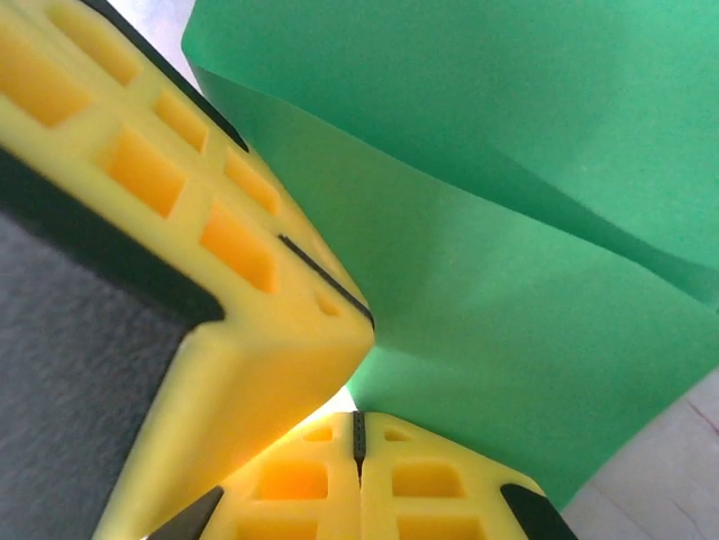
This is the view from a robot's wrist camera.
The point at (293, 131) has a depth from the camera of 75 mm.
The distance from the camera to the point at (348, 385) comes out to 91 mm.
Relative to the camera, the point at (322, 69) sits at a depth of 76 mm.
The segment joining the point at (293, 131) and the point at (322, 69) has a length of 12 mm.
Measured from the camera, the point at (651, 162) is 52 mm away.
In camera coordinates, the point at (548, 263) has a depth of 61 mm.
